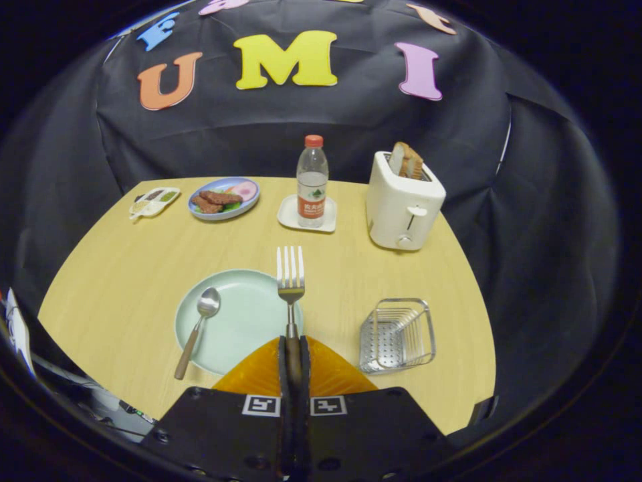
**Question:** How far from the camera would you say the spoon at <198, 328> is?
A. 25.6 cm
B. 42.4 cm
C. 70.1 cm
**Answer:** A. 25.6 cm

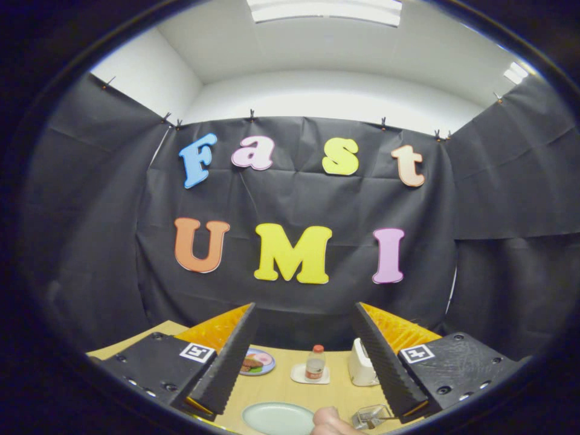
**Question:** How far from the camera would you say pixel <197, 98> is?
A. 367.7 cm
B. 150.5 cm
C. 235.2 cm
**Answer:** B. 150.5 cm

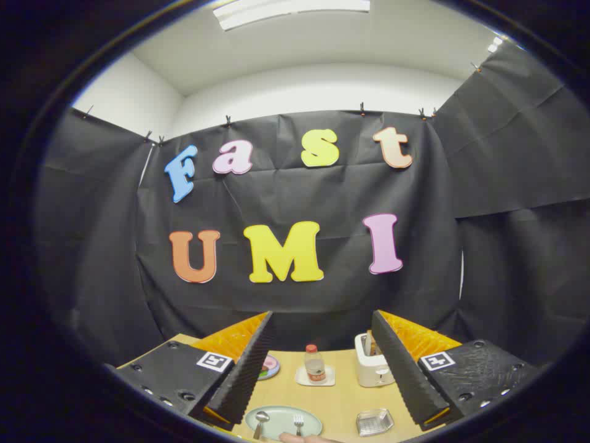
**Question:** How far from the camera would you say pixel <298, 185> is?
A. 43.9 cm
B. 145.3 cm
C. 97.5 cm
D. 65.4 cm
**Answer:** C. 97.5 cm

